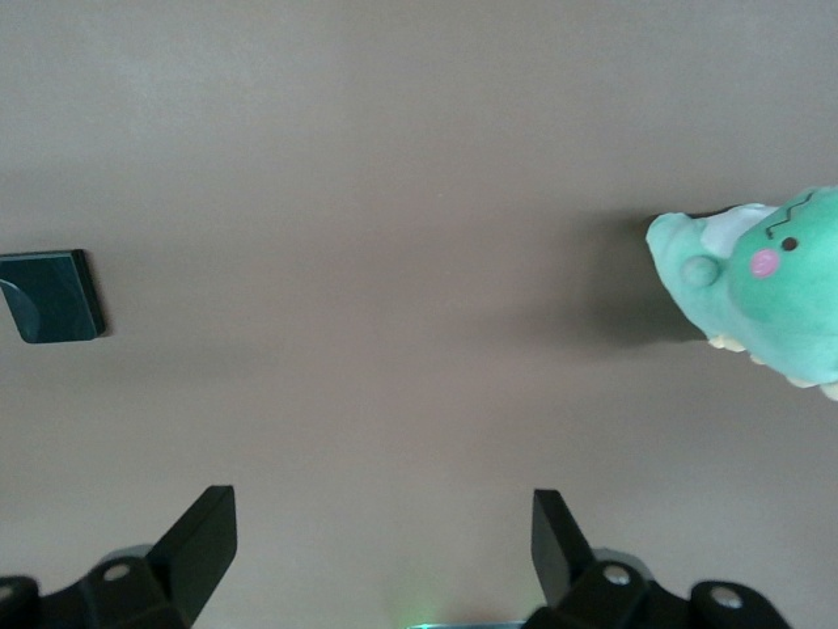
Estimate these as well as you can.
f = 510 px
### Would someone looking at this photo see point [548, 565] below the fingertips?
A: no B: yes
B: yes

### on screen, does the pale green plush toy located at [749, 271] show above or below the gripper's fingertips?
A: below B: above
B: above

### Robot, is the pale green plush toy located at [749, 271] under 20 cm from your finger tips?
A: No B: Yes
A: No

